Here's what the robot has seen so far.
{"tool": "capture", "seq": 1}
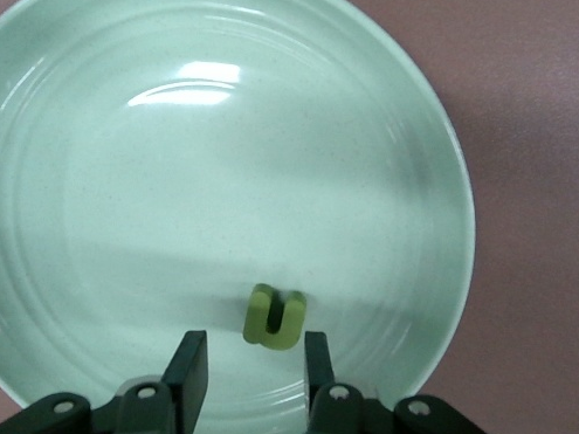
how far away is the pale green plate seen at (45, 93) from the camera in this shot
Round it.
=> 16 cm.
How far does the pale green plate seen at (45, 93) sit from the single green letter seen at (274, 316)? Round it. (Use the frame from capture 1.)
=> 12 cm.
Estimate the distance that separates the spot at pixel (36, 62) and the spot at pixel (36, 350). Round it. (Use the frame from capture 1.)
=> 12 cm.
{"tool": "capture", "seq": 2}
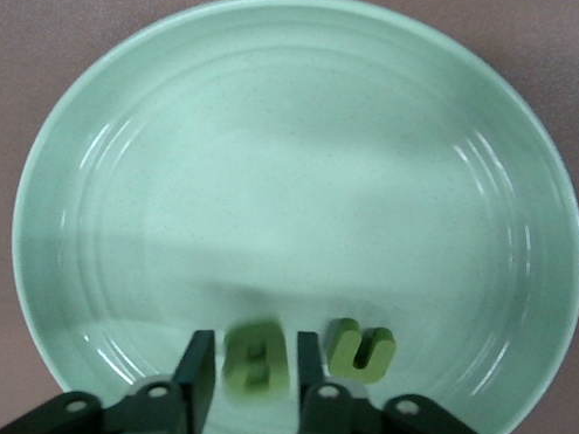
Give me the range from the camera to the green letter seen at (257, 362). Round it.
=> 18 cm.
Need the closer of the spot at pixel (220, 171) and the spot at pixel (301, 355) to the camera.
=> The spot at pixel (301, 355).
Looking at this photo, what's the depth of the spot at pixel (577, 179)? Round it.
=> 17 cm.
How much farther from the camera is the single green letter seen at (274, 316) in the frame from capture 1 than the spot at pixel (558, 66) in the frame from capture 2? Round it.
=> 4 cm.
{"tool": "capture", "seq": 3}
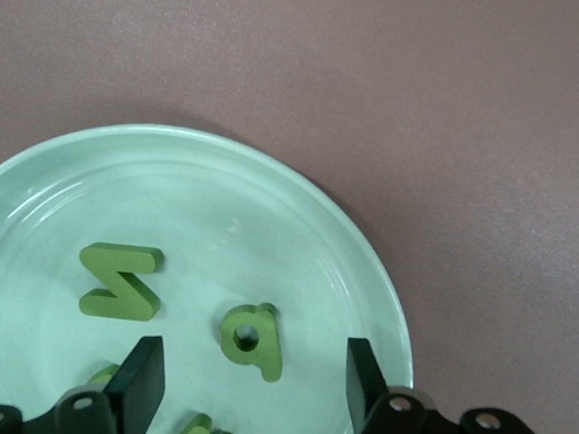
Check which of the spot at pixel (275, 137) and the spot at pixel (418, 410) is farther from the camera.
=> The spot at pixel (275, 137).
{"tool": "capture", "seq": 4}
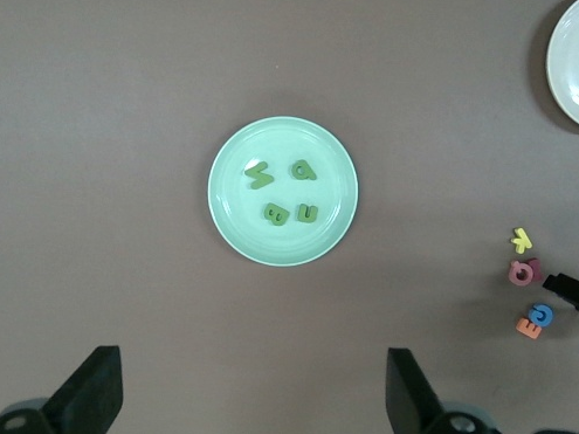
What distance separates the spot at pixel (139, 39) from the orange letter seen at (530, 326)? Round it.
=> 68 cm.
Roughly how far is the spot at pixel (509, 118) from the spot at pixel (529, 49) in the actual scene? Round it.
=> 10 cm.
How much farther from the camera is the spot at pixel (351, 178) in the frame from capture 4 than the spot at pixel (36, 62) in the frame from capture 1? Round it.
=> 45 cm.
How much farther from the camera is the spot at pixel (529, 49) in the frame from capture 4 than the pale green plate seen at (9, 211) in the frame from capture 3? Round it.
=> 45 cm.
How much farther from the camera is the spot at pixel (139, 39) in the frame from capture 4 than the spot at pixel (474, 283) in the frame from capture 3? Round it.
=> 40 cm.
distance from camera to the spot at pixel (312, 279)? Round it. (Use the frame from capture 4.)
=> 65 cm.
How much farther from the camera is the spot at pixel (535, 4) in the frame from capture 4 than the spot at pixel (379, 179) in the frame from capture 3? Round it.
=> 43 cm.
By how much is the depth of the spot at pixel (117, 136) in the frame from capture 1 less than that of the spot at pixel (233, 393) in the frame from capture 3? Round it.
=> 3 cm.
